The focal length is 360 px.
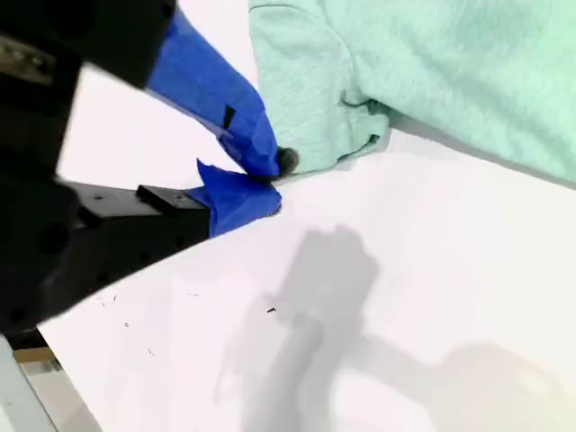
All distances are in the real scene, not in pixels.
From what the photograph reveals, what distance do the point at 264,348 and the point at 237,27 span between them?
179 millimetres

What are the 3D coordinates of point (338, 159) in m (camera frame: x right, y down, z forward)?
(0.022, -0.027, 0.160)

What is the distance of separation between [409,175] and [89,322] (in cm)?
24.2

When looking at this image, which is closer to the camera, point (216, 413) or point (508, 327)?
point (508, 327)

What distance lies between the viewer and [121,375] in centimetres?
22.7

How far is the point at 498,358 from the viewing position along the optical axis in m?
0.114

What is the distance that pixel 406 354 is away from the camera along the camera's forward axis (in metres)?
0.130

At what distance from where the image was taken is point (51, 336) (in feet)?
0.926

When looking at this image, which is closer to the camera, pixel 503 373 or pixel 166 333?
pixel 503 373

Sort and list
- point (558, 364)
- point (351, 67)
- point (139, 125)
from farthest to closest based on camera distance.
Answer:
point (139, 125) > point (351, 67) > point (558, 364)

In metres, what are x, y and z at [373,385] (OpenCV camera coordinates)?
(0.032, 0.063, 0.135)

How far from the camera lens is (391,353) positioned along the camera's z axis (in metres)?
0.133

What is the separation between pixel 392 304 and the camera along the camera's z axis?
13.5 centimetres

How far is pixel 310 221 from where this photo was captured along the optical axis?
0.163 metres

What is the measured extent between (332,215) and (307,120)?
0.156 feet

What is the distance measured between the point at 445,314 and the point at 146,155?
205 mm

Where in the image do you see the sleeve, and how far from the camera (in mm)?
[310,98], 167 mm

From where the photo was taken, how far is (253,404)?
0.166m
